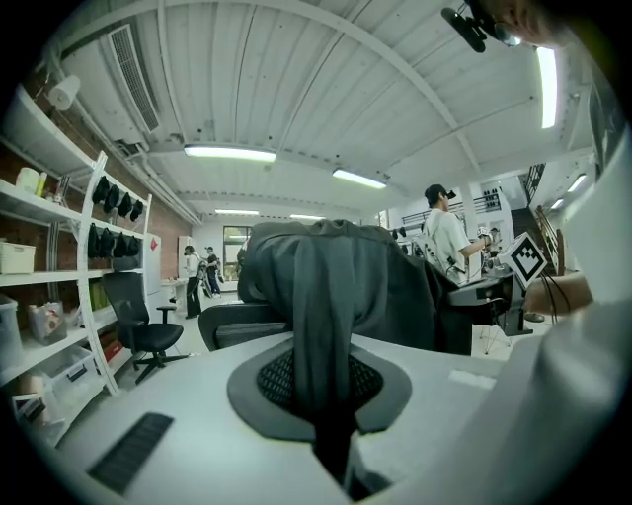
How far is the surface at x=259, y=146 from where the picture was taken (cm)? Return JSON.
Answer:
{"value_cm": 201.5}
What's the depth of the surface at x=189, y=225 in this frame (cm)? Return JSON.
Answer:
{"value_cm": 414.9}
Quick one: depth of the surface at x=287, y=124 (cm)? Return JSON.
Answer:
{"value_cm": 165.9}
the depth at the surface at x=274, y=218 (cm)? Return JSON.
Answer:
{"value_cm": 521.5}
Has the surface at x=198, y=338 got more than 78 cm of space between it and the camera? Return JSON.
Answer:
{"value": true}
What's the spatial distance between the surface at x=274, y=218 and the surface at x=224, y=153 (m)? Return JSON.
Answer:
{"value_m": 3.652}
